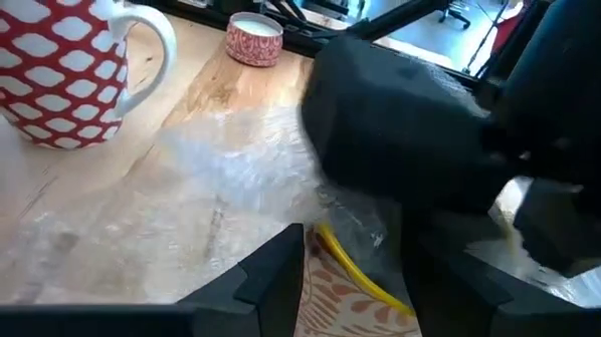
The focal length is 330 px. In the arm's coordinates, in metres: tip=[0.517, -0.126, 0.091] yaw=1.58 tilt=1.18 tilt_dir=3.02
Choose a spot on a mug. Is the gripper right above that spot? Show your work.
Mug: at (65, 99)
Going straight down, the gripper lands at: (354, 240)
Offset right in the image: about -0.145 m
Offset up in the image: about 0.093 m
Image right, in the arm's axes = (cos(yaw), sin(yaw)) = (cos(1.58), sin(1.58)) = (-0.009, 1.000)
Image up, in the arm's axes = (-sin(yaw), cos(yaw)) = (-1.000, -0.009)
Move = offset right * image right + offset up * image up = -0.145 * (-0.009, 1.000) + 0.093 * (-1.000, -0.009) = (-0.092, -0.146) m
New position = tip + move = (0.517, -0.126) + (-0.092, -0.146) = (0.425, -0.272) m
Length of the move = sqrt((-0.092)^2 + (-0.146)^2) = 0.173 m
Lined up (within 0.02 m)? 0.173 >= 0.02, so no
